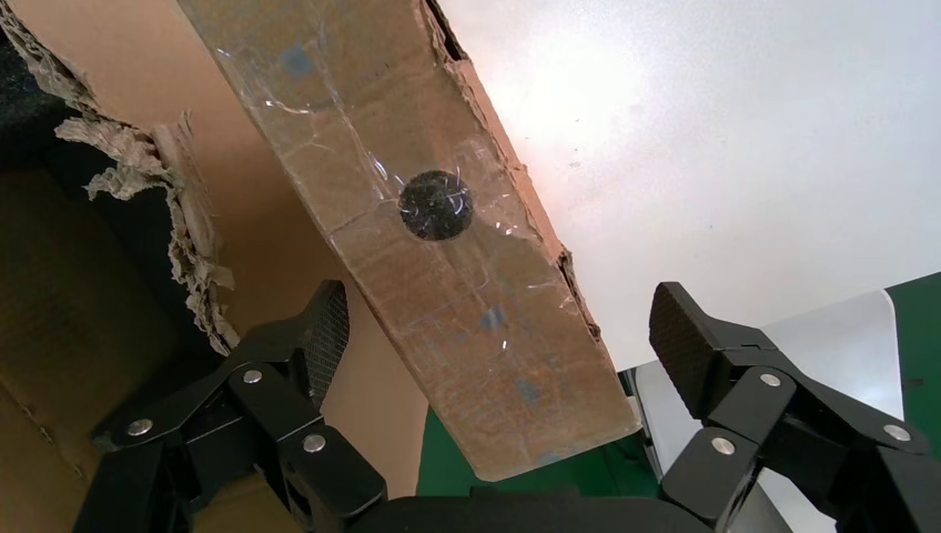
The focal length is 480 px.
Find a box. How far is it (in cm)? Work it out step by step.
Position in the image: (444, 255)
Endpoints: (339, 257), (511, 149)
Size in pixels = sqrt((511 - 339)^2 + (257 - 149)^2) = 203 px
True size: about 5.5 cm
Depth = focal length * true size / size in pixels = 480 * 5.5 / 203 = 13.0 cm
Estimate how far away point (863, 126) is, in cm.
32.4
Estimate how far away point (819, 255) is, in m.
0.365
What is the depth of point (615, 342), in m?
0.408
